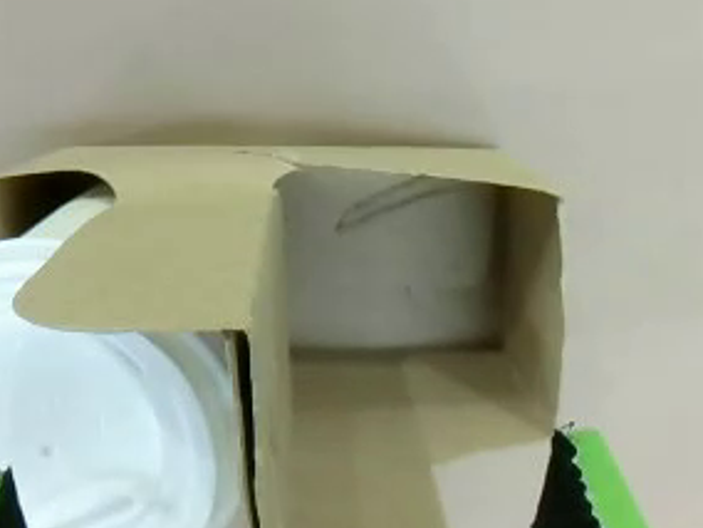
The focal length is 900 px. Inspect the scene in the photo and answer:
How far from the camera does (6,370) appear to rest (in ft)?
0.678

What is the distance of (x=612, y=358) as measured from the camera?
15.07 inches

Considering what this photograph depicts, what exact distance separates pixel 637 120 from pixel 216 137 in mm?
174

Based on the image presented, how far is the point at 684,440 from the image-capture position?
0.395 metres

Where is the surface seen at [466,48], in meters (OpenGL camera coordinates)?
(0.047, 0.085, -0.349)

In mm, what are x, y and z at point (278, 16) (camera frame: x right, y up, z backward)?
(-27, 96, -340)

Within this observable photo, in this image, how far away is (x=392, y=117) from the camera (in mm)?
353

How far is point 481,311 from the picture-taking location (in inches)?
14.64

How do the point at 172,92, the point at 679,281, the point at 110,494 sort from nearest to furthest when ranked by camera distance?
1. the point at 110,494
2. the point at 172,92
3. the point at 679,281

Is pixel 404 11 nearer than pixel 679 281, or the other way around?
pixel 404 11

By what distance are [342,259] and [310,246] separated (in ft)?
0.046

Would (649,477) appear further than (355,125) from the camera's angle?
Yes

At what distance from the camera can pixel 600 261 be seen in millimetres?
373

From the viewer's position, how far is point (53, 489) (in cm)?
21.1

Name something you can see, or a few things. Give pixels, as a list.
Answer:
- upright handle panel [157,261]

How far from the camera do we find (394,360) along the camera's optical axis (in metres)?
0.366

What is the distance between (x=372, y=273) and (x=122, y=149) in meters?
0.112

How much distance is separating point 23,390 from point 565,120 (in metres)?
0.243
